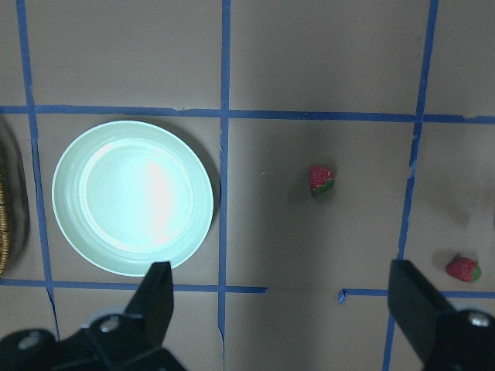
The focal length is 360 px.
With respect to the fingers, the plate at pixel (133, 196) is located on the left.
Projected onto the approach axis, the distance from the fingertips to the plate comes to 29.8 centimeters.
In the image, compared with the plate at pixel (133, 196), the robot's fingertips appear lower.
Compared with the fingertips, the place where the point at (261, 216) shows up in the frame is higher.
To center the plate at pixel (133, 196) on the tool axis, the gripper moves 17.2 centimeters left and 4.0 centimeters down.
